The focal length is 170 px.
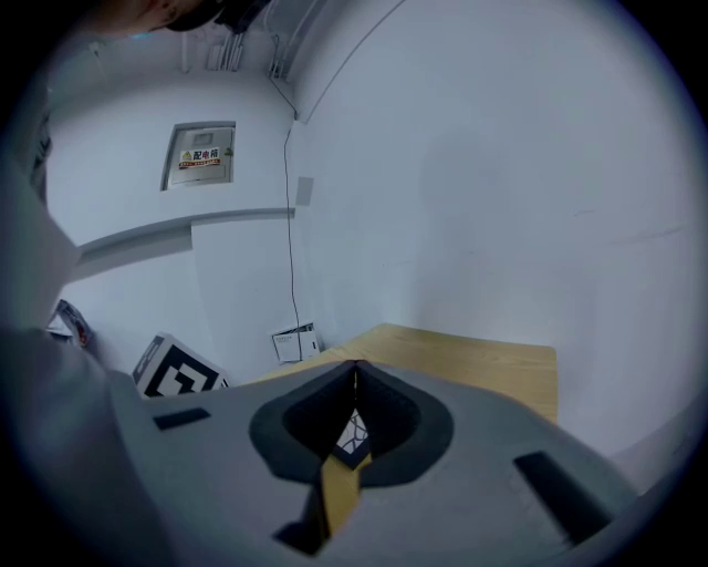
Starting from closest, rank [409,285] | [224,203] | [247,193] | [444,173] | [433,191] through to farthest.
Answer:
[444,173] < [433,191] < [409,285] < [224,203] < [247,193]

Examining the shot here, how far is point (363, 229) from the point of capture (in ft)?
2.283

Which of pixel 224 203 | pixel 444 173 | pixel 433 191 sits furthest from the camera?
pixel 224 203

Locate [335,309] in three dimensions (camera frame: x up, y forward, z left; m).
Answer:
(-0.183, 1.023, 0.125)

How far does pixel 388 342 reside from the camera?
51.6 cm

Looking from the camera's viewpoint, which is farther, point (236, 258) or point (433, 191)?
point (236, 258)

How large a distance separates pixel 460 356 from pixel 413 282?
0.275m

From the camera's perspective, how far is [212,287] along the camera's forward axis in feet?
2.565

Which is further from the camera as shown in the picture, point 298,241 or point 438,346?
point 298,241

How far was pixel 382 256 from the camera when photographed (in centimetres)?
64.2

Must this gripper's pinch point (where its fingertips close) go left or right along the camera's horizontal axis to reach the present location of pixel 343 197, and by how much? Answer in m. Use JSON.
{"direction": "left", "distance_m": 0.052}

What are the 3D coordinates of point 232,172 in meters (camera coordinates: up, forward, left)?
(0.677, 0.799, 0.772)

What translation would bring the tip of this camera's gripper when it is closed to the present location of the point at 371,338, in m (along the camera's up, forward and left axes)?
(-0.156, 0.472, -0.062)

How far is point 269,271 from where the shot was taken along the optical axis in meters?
0.970

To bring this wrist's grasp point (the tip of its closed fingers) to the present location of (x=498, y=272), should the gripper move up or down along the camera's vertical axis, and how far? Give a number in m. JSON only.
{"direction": "up", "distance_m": 0.070}

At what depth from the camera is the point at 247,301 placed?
89.1 centimetres

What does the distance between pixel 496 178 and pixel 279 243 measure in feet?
3.595

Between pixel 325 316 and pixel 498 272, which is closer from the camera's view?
pixel 498 272

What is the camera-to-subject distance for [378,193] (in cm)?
58.7

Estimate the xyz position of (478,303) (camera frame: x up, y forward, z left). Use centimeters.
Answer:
(-6.5, 39.1, -33.2)

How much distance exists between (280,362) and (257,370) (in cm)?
15.7

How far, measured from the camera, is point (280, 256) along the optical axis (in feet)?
3.318

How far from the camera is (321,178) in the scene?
0.879m

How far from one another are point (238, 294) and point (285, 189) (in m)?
0.726

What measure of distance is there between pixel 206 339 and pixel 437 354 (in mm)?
1146

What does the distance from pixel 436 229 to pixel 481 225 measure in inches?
5.05

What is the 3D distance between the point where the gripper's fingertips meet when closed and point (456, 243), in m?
0.444
